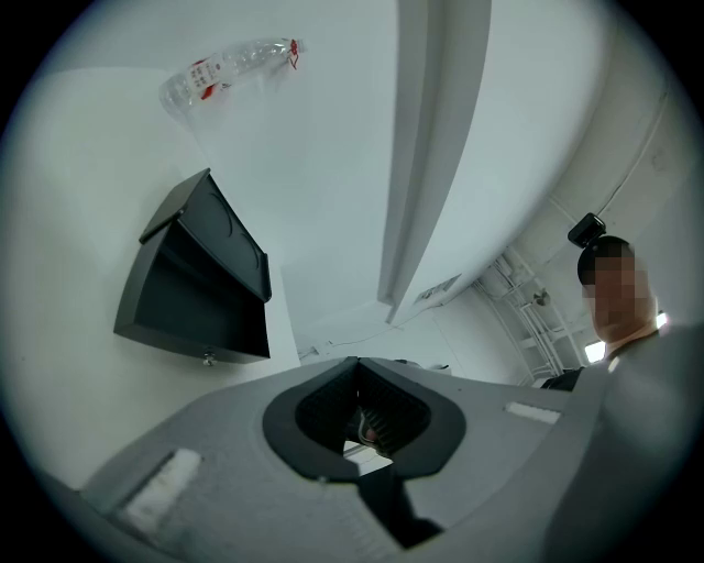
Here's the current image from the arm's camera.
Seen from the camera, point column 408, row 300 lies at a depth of 56.0in.
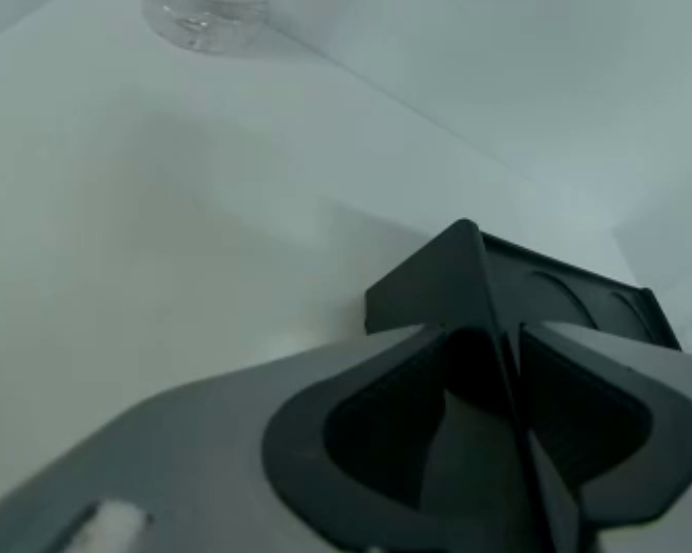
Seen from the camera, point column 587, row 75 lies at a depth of 8.1in.
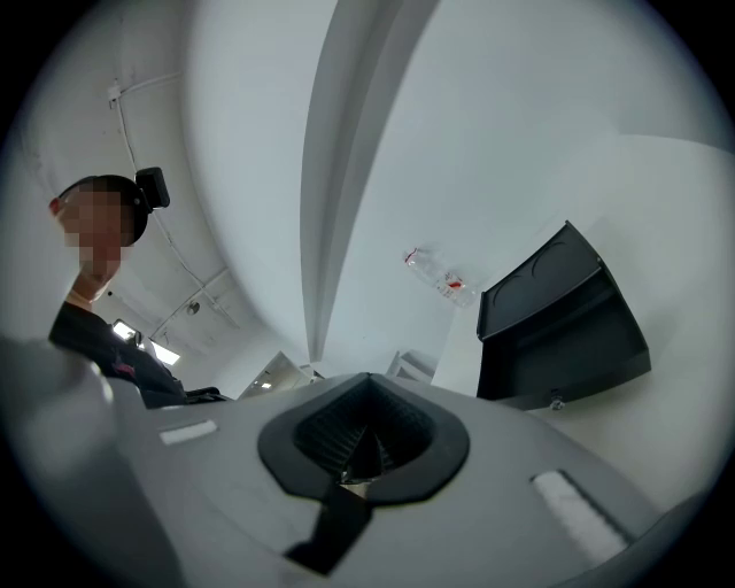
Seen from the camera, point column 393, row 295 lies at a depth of 33.5in.
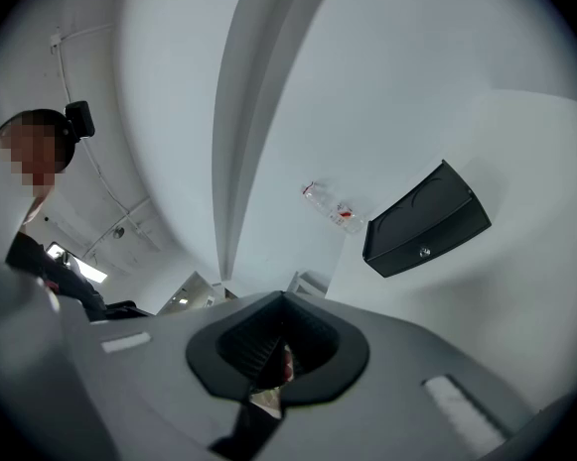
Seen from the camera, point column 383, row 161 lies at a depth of 17.0in.
